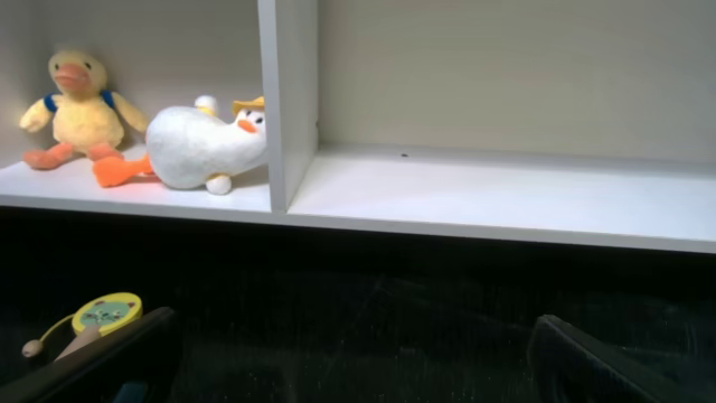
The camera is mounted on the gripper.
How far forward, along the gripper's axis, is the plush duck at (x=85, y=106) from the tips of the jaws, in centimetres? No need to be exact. 31
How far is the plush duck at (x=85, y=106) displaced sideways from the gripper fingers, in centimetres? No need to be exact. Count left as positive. 29
